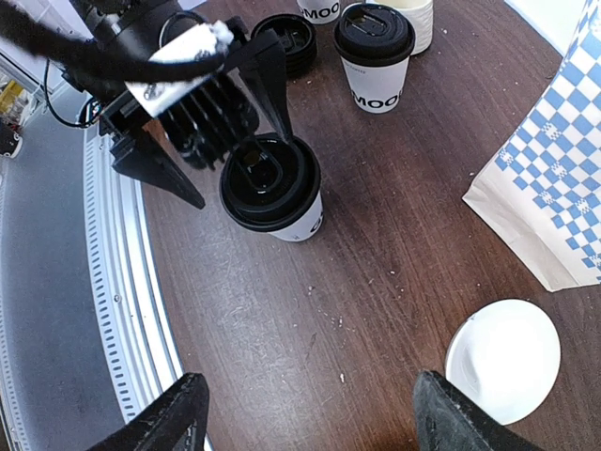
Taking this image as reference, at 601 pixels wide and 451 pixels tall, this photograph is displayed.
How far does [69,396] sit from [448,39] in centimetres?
81.9

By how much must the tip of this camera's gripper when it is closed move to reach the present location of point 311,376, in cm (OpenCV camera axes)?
(0.5, 11.0, 22.3)

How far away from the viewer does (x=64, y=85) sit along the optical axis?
23.19 inches

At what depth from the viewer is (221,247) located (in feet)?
1.240

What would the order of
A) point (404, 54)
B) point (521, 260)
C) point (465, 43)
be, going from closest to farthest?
point (404, 54), point (521, 260), point (465, 43)

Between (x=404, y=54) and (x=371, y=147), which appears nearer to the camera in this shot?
(x=404, y=54)

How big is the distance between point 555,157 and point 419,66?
0.944 feet

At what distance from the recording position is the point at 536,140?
17.4 centimetres

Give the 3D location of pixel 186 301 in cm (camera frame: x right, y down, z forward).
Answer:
(-14.7, 9.6, 36.8)

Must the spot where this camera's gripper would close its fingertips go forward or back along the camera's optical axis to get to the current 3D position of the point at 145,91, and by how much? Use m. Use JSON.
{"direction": "forward", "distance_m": 0.024}

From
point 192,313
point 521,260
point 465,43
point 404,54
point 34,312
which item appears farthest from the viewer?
point 34,312

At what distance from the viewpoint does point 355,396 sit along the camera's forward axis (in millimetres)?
300

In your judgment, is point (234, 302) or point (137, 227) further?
point (137, 227)

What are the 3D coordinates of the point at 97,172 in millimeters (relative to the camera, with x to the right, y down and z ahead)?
(-358, -87, 464)

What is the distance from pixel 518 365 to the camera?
0.798 ft

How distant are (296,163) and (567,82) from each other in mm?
203

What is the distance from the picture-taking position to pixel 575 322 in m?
0.264

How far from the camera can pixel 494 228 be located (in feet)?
1.024

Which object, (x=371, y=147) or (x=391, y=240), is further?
(x=371, y=147)

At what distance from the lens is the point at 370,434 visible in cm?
28.4

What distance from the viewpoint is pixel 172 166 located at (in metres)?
0.199

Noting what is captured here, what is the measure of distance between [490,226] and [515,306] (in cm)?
10.9

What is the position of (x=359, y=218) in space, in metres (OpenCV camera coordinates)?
(0.060, -0.005, 0.354)

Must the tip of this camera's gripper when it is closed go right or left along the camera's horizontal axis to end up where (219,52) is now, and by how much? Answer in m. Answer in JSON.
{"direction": "left", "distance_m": 0.039}

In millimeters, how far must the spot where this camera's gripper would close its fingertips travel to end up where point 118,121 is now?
177

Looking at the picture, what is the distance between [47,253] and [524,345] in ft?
2.339

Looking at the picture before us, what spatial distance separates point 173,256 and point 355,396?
278mm
